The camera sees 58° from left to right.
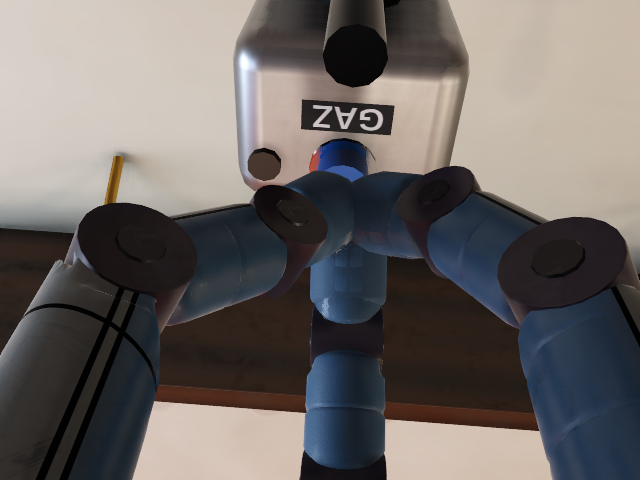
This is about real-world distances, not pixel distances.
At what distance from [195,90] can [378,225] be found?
0.525m

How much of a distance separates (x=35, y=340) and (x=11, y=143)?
0.681m

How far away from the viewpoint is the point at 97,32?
567 millimetres

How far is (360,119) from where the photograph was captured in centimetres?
19.2

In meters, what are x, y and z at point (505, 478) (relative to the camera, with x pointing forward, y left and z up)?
(1.041, -0.337, -0.434)

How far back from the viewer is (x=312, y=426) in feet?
0.401

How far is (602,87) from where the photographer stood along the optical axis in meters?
0.571

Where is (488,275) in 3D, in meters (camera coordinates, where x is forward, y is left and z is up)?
(0.089, -0.026, -0.006)

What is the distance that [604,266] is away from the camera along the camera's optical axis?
75 mm

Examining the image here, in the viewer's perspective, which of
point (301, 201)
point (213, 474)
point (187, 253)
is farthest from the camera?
point (213, 474)

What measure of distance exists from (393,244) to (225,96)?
520mm

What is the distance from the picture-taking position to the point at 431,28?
189mm

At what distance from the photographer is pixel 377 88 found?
7.28 inches

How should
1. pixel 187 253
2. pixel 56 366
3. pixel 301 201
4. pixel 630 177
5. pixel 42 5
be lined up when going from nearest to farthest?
pixel 56 366
pixel 187 253
pixel 301 201
pixel 42 5
pixel 630 177

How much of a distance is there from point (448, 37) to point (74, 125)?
55.1cm

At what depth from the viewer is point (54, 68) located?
0.593 meters

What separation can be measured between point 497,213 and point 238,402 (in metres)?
0.515

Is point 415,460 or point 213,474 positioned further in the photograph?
point 213,474

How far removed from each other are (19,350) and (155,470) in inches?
45.45

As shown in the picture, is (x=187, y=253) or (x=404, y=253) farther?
(x=404, y=253)

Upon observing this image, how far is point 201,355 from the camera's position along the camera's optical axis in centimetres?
58.9

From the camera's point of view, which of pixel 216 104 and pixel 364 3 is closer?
pixel 364 3

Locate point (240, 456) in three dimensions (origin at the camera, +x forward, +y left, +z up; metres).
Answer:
(1.049, 0.146, -0.397)
